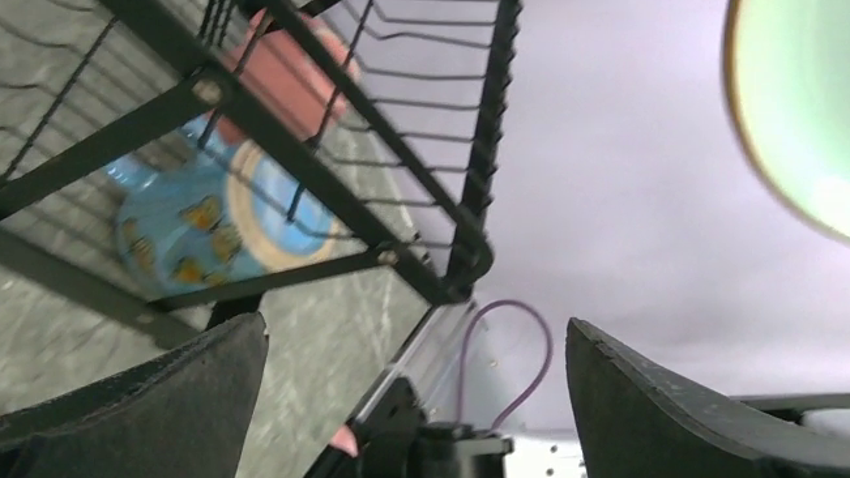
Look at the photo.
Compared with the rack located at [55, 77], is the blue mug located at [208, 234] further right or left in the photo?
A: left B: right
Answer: B
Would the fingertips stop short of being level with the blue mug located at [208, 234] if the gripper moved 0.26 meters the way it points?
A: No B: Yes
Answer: A
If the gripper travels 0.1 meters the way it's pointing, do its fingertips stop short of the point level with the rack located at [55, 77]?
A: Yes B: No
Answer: A
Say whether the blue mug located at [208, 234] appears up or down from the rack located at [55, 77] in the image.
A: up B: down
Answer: B
